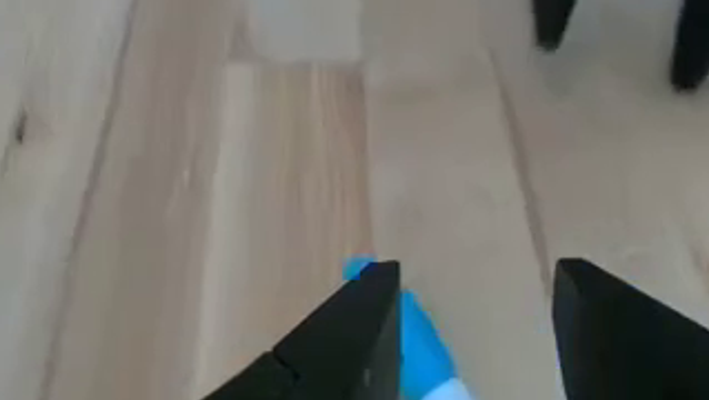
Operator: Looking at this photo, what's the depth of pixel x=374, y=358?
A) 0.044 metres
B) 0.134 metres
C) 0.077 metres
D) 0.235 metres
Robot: C
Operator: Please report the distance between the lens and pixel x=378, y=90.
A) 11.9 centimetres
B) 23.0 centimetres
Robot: B
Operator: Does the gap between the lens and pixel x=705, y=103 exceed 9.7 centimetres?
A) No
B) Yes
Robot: B
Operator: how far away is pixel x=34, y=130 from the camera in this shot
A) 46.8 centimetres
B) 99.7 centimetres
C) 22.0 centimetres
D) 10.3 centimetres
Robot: C
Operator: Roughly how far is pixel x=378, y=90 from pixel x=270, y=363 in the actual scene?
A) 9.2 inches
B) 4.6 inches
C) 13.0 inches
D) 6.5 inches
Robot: D
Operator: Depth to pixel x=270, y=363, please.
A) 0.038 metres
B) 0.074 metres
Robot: B
